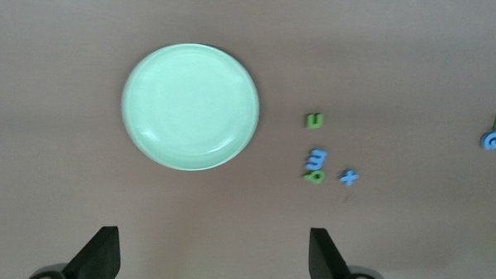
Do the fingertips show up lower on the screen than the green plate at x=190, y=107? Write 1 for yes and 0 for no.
1
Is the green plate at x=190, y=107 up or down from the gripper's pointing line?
up
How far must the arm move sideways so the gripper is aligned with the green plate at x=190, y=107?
5.9 centimeters left
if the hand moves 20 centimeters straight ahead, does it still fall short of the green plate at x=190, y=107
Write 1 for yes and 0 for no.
1
